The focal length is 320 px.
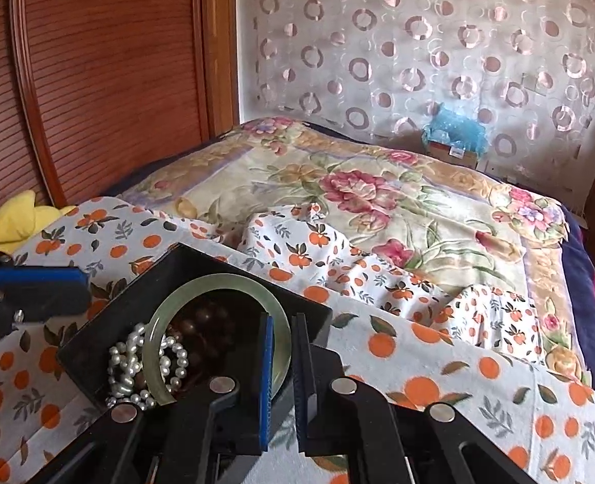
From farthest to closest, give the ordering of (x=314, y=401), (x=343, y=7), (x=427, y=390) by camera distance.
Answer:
(x=343, y=7) → (x=427, y=390) → (x=314, y=401)

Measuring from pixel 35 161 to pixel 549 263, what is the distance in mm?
1540

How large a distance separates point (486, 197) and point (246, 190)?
2.755 feet

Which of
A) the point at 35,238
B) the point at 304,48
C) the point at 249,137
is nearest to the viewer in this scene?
the point at 35,238

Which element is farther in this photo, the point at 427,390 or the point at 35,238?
the point at 35,238

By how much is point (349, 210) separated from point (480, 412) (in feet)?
2.431

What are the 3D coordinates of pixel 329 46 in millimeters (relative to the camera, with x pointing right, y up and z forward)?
(210, 1197, 1672)

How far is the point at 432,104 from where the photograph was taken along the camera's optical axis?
1625 mm

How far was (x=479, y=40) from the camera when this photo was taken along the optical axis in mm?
1262

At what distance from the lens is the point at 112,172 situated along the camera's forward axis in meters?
0.904

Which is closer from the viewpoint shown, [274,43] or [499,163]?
[499,163]

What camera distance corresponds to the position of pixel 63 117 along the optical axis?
664 millimetres

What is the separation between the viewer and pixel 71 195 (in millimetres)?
782

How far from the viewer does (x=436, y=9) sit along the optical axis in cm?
126.6

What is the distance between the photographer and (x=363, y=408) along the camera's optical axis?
0.070 metres

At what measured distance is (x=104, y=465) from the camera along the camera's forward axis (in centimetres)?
4.4

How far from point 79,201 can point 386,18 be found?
1765 millimetres

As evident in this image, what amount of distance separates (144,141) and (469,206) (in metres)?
1.142

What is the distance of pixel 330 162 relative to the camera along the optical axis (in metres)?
1.142

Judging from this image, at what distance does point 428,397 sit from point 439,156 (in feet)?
5.206

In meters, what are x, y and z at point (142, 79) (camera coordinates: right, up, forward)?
(-0.517, 0.553, 0.870)

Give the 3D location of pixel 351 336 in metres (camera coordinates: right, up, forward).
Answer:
(0.042, -0.073, 0.235)

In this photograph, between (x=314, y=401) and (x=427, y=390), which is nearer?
(x=314, y=401)
